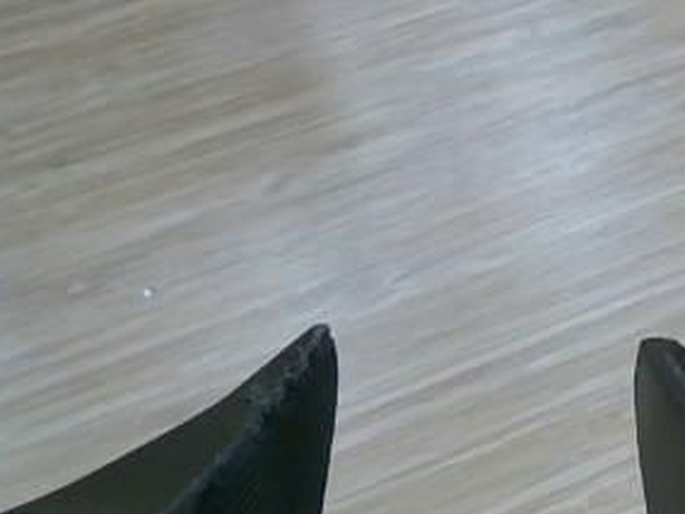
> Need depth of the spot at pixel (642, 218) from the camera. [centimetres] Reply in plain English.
The distance from the camera to the spot at pixel (642, 218) is 34.4 cm.
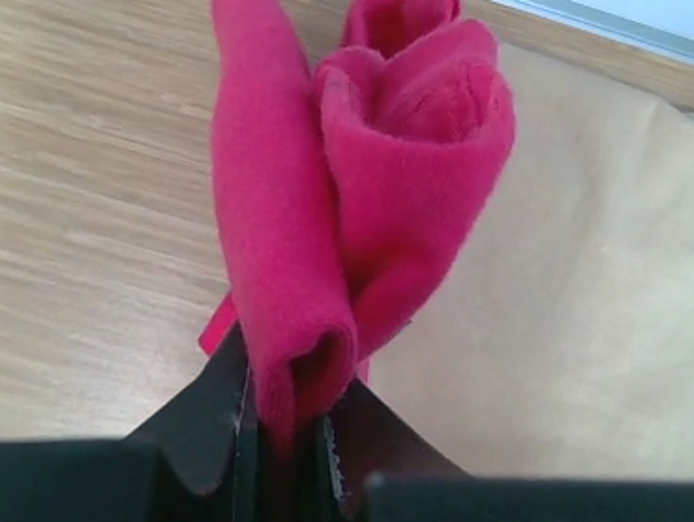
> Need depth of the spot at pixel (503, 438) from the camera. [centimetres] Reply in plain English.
The distance from the camera to the spot at pixel (503, 438) is 31.9 cm.
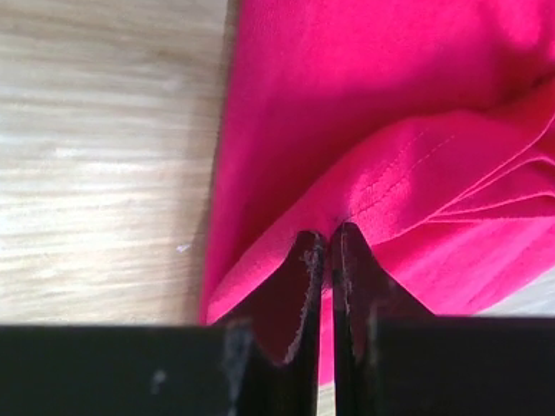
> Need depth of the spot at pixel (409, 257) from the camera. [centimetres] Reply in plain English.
The distance from the camera to the spot at pixel (409, 257) is 19.9 cm.
